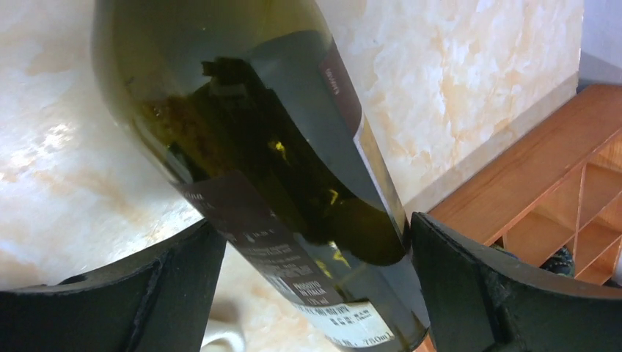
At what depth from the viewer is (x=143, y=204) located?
15.0 cm

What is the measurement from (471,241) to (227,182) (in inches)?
3.18

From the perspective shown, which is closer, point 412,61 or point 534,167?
point 412,61

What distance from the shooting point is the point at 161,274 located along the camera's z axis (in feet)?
0.28

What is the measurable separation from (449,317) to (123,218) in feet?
0.47

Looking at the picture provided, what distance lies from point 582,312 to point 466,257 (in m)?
0.04

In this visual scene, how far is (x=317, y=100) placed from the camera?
95 mm

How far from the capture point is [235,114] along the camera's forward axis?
8.6 cm

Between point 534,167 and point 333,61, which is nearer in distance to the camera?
point 333,61

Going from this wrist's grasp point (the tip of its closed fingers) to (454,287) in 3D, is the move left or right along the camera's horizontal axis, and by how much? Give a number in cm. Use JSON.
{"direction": "right", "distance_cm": 4.2}

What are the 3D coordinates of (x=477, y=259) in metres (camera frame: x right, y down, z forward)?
(0.044, 0.023, 0.086)

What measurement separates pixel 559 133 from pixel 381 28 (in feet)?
0.62

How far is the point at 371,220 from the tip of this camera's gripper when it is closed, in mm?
38

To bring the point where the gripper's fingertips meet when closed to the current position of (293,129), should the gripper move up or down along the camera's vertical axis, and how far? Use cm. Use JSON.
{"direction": "up", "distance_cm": 3.3}

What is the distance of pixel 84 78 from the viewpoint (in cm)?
12.1

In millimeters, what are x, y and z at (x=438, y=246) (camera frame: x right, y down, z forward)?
(42, 24, 108)

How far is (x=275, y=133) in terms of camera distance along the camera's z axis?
9.1cm

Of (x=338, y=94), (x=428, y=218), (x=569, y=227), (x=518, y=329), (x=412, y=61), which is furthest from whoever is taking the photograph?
(x=569, y=227)

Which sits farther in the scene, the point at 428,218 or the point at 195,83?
the point at 428,218

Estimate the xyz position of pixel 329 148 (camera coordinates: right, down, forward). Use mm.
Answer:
(4, -9, 100)

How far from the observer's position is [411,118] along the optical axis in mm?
201

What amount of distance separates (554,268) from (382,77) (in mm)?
237

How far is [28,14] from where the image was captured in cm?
10.8

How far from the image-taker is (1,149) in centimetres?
11.8

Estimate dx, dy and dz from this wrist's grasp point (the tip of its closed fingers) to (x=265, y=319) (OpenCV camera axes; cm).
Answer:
(-3.5, 8.0, 6.9)

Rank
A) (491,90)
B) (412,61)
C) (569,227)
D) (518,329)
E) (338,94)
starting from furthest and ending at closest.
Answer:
1. (569,227)
2. (491,90)
3. (412,61)
4. (338,94)
5. (518,329)

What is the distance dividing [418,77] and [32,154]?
0.19 m
